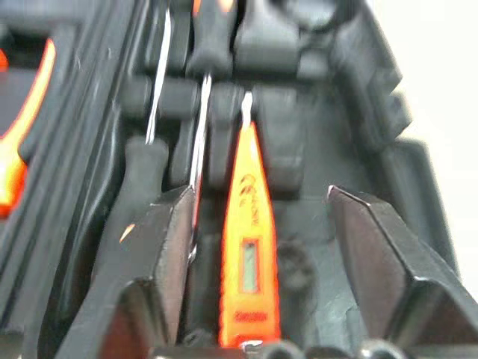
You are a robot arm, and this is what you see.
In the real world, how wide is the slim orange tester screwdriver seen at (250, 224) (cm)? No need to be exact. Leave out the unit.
2

